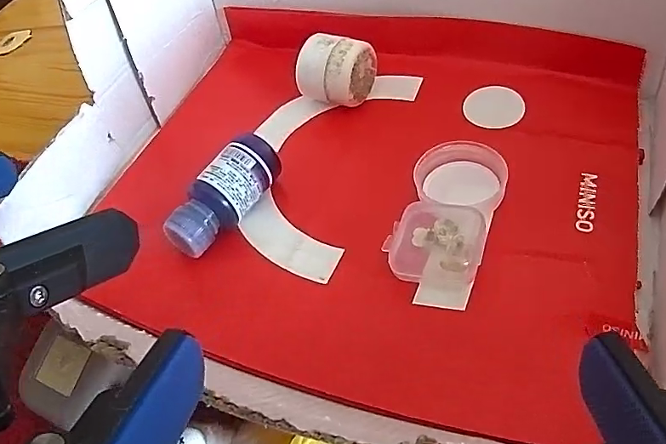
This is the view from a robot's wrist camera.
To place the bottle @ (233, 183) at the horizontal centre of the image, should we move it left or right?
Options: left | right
right
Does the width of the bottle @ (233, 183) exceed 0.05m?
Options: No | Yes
No
